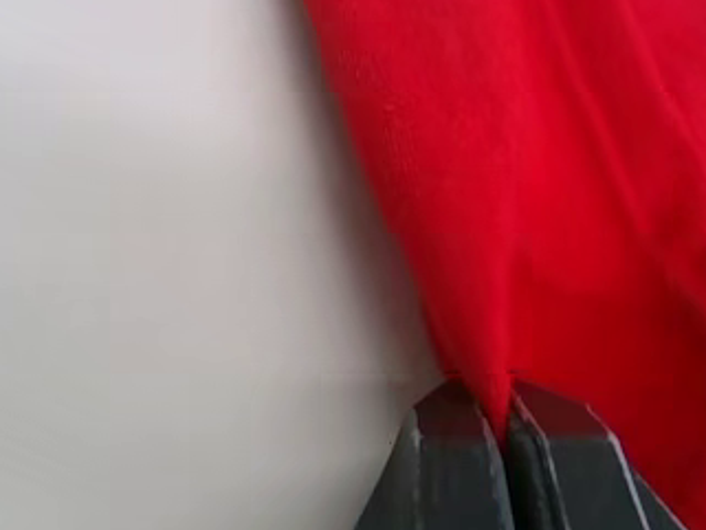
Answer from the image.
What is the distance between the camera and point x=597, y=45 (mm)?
About 124mm from the camera.
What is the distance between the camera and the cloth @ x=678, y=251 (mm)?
About 106mm from the camera.
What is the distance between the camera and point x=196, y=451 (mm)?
About 91mm from the camera.
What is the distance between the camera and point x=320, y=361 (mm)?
About 99mm from the camera.
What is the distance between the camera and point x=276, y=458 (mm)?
About 93mm from the camera.
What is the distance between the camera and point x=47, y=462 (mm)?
About 87mm from the camera.
